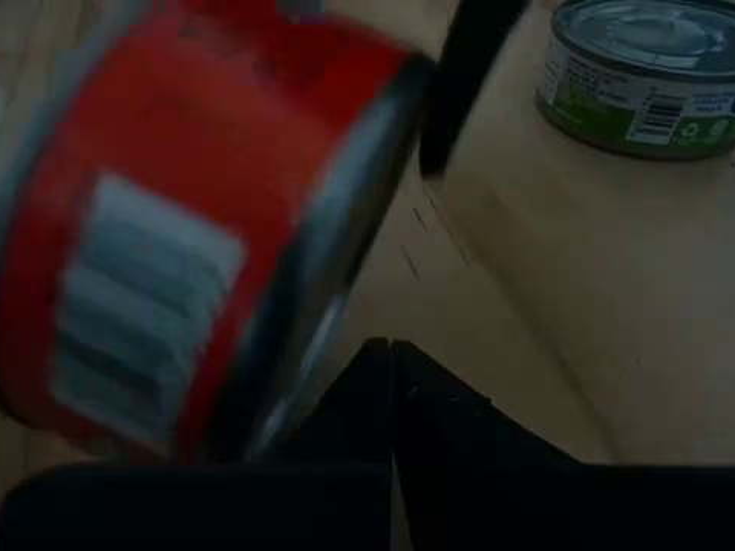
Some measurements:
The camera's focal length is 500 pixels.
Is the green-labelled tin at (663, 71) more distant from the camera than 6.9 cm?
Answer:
yes
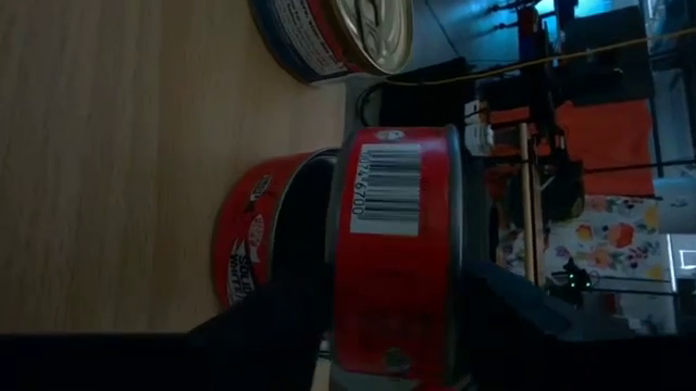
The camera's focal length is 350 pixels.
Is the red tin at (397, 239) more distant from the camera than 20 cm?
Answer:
no
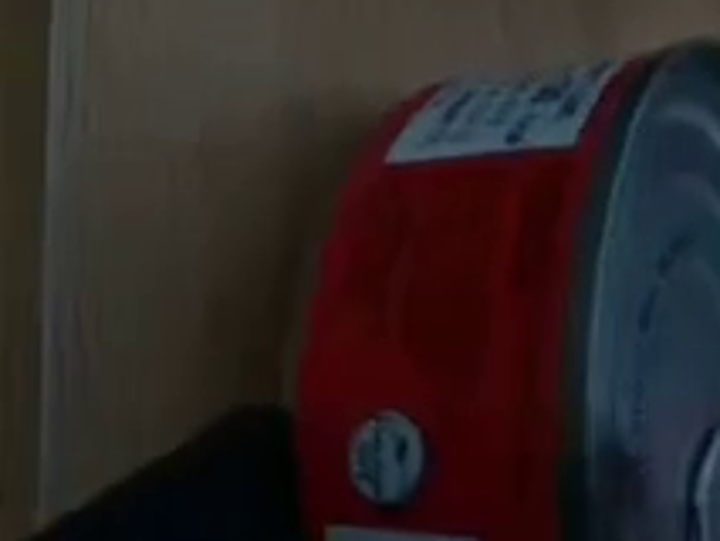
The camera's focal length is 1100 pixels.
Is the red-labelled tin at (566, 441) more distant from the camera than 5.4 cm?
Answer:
yes
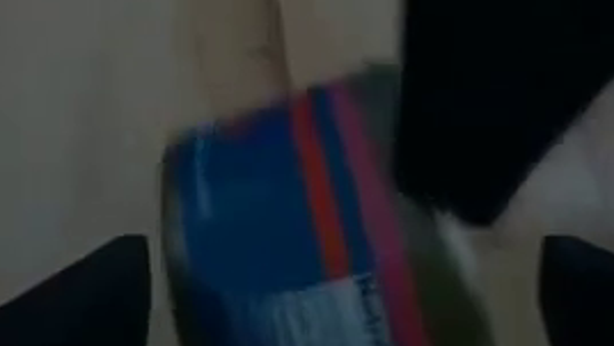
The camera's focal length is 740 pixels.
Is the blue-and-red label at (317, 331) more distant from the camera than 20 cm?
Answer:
no
